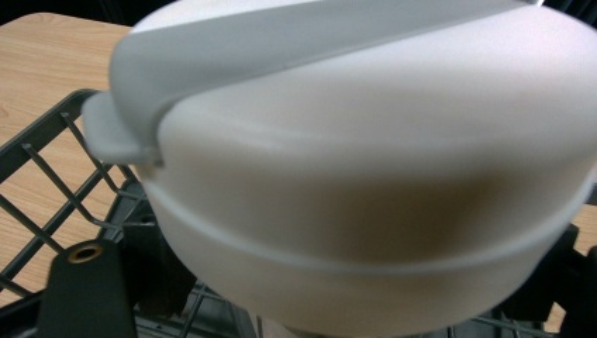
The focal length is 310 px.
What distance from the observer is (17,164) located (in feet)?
0.382

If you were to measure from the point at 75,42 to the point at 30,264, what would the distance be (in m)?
0.310

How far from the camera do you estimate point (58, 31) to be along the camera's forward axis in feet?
1.302

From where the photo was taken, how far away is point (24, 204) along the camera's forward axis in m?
0.217

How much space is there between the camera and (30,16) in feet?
1.392

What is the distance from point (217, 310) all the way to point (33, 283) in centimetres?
11.8

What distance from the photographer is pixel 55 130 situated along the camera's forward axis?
0.424 ft

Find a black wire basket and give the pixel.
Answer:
[49, 175]

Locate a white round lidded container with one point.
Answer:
[366, 157]

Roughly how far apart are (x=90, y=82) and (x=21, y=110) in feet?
0.215

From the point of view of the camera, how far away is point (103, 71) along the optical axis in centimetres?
33.8

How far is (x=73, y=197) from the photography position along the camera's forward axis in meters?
0.145

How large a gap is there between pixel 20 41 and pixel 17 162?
0.384 meters

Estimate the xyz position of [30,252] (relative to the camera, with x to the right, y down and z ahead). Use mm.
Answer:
(-115, 36, 130)

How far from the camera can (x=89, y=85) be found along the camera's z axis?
12.55 inches

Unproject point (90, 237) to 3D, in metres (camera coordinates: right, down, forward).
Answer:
(-0.137, 0.045, 0.200)
